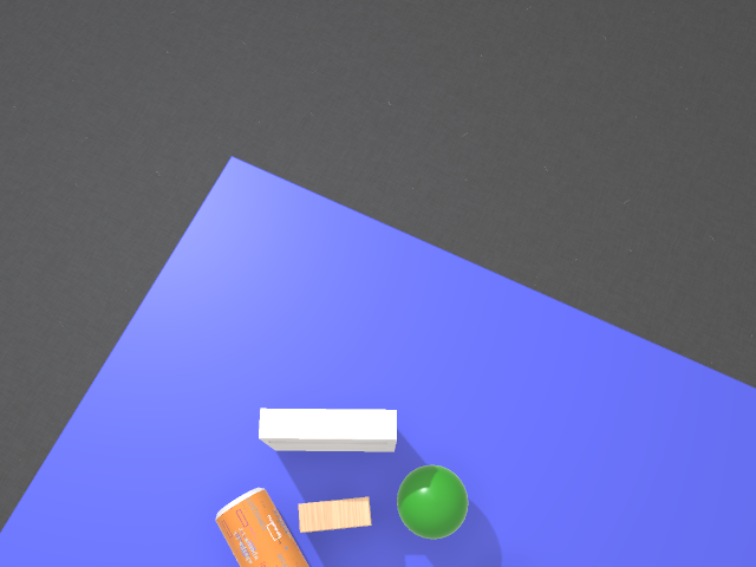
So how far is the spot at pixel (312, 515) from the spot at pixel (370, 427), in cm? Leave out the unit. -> 10.5
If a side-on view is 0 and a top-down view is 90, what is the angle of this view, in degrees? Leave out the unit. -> 71
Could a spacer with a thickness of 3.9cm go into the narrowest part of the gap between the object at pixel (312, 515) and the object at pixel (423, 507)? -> Nope.
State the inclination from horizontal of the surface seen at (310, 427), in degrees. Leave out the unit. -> 0
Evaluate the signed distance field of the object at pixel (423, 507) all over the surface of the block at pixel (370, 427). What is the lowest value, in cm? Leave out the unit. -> 2.7
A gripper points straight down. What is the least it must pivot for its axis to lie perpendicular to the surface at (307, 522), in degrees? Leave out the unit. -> 0
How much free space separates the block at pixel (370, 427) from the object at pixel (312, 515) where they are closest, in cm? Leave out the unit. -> 4.5
